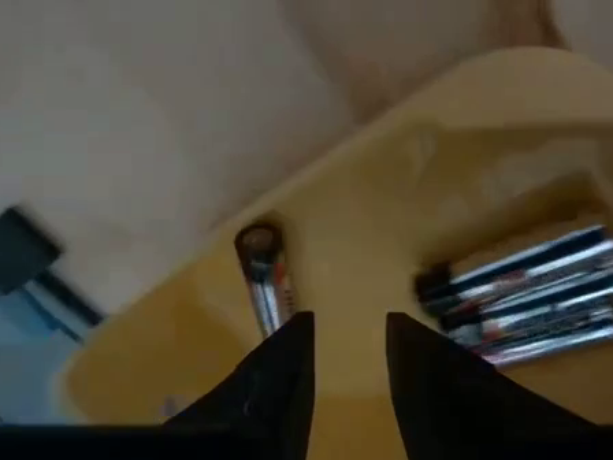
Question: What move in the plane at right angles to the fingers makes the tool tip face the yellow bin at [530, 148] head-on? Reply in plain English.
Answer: 40mm right and 41mm up to line up with the yellow bin.

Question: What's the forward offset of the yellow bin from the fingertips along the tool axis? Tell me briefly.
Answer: I'd say 9mm.

